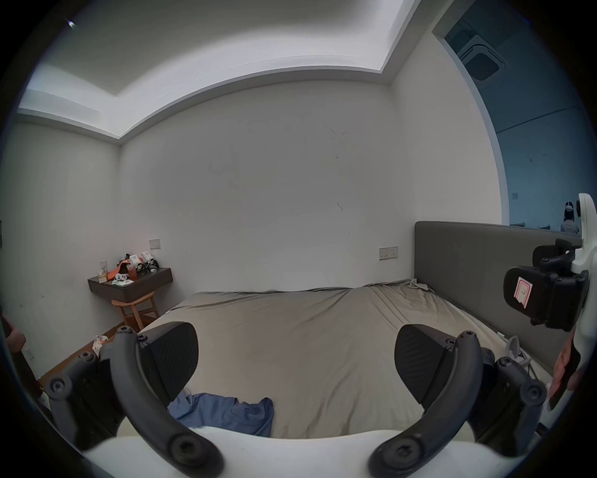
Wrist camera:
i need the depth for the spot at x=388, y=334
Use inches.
28.3 inches
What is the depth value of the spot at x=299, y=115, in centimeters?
123.9 centimeters
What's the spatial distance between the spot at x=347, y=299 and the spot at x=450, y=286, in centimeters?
72.6 centimeters
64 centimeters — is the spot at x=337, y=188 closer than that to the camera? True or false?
false
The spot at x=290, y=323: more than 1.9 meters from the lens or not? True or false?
false
